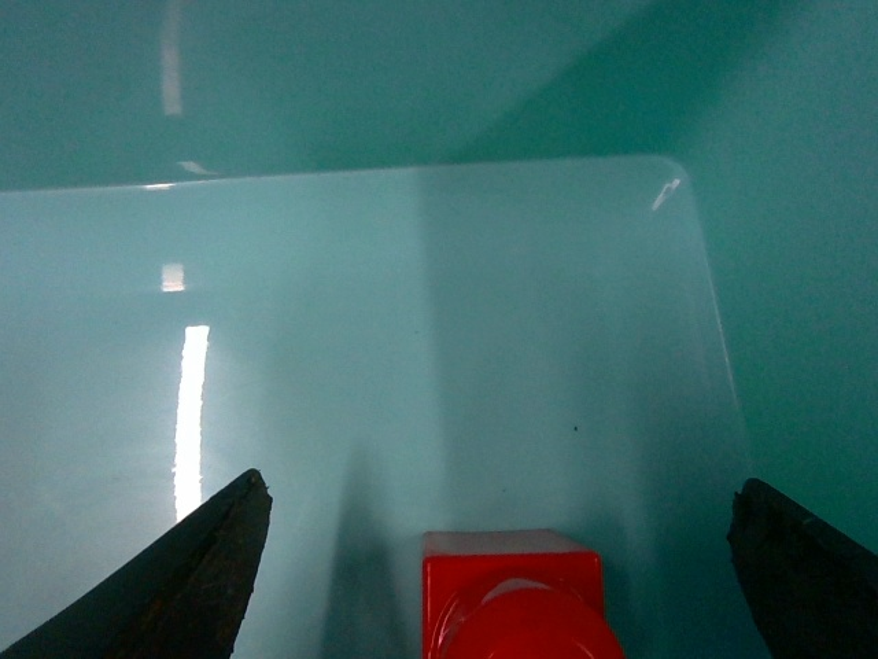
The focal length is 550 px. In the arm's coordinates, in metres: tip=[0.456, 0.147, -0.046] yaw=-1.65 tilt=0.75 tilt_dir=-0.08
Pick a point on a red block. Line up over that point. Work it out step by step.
Red block: at (511, 595)
Where the gripper would land: (485, 468)
Error right in the image ≈ 0.000 m
Error up in the image ≈ -0.018 m
Image right, in the arm's axes = (cos(yaw), sin(yaw)) = (cos(-1.65), sin(-1.65)) = (-0.079, -0.997)
Image up, in the arm's axes = (-sin(yaw), cos(yaw)) = (0.997, -0.079)
Move = error right · image right + error up · image up = 0.000 · (-0.079, -0.997) + (-0.018) · (0.997, -0.079) = (-0.018, 0.001) m
Goal = tip + move = (0.456, 0.147) + (-0.018, 0.001) = (0.438, 0.148) m
Distance to move = √((-0.018)² + 0.001²) = 0.018 m
Lined up already (within 0.02 m)? 0.018 < 0.02, so yes
